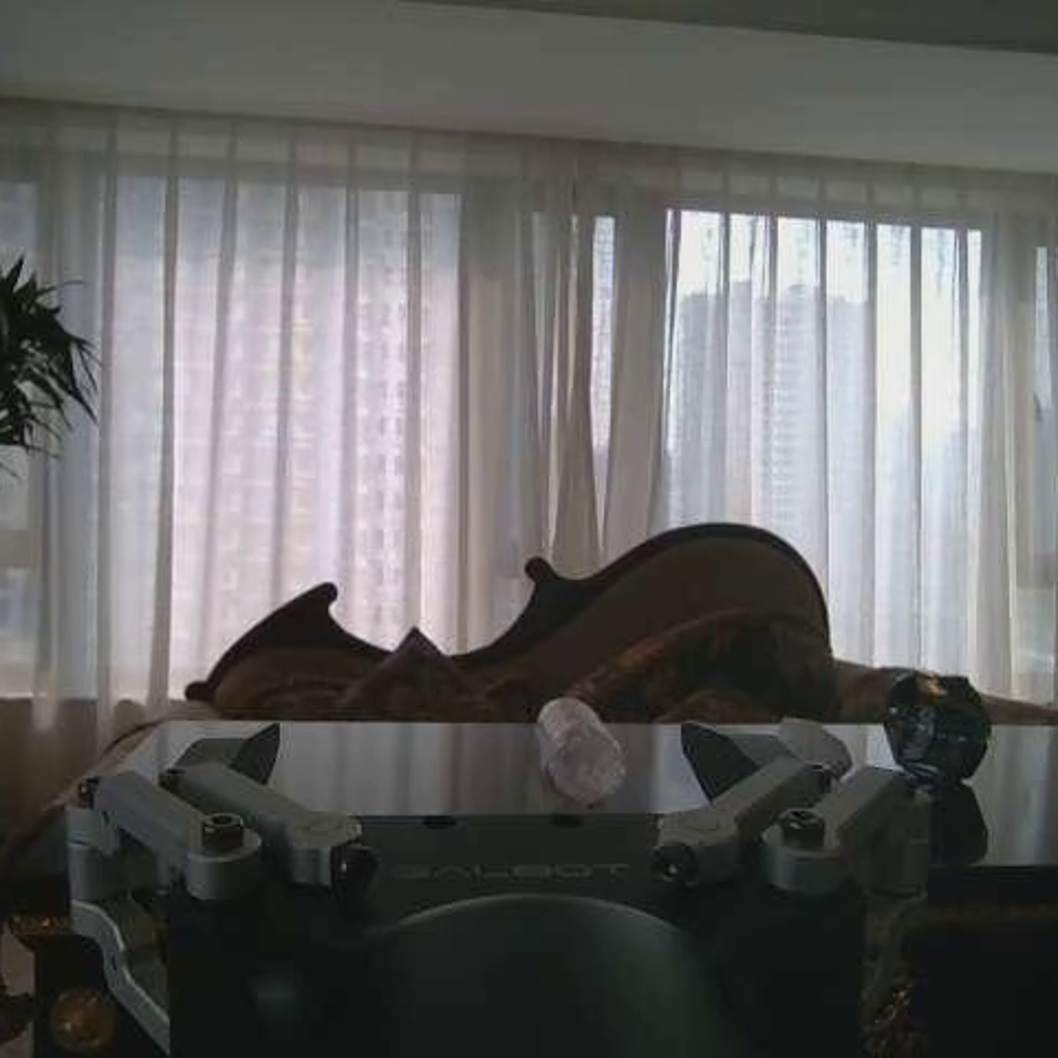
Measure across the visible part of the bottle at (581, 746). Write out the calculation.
Actual size: about 6.6 cm
Opposite edges: (547, 772), (607, 727)
Apparent size = sqrt((607 - 547)^2 + (772 - 727)^2) = 75 px
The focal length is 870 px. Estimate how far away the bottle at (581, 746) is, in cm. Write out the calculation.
Distance = focal length * actual size / apparent size = 870 * 6.6 / 75 = 76.6 cm
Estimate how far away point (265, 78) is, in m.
2.340
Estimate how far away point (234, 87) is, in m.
2.411
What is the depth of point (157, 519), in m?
2.735
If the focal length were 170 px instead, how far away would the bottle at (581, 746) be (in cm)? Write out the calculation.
Distance = focal length * actual size / apparent size = 170 * 6.6 / 75 = 15.0 cm
